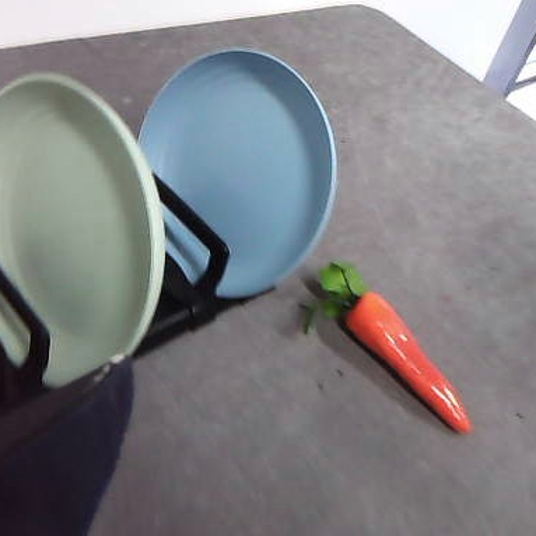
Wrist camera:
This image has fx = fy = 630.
Query: Suppose the image is cut in two down the middle and only the left piece is saved. Is the carrot in the saved piece?
Result: No
Query: Pushing it toward the image centre, which direction does the carrot go: right or left?
Result: Left
Query: If arms enter from the left and right edges of the photo and the nearer arm always does the grasp, should the right arm take the green plate at (58, 199)?
Result: No
